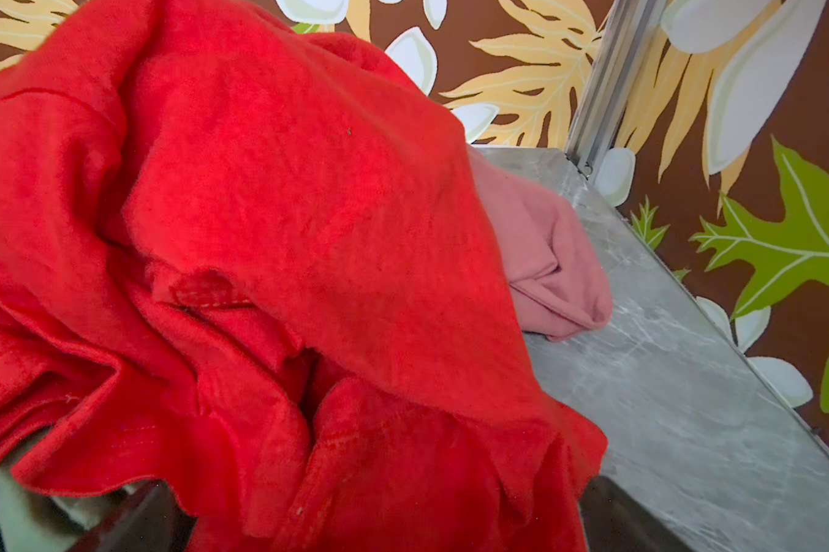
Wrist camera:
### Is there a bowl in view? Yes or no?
No

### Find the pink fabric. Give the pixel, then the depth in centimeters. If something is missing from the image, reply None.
(551, 256), 24.5 centimetres

